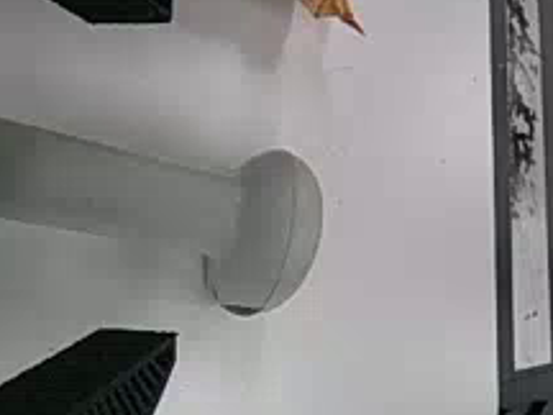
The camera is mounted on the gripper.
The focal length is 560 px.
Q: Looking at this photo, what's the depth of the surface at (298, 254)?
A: It's 21 centimetres away.
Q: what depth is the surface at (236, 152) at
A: About 29 centimetres from the camera.
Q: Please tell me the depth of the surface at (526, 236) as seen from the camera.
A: It's 229 centimetres away.
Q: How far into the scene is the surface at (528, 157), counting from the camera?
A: Depth: 237 centimetres.
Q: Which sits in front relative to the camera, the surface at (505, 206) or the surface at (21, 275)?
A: Closer: the surface at (21, 275)
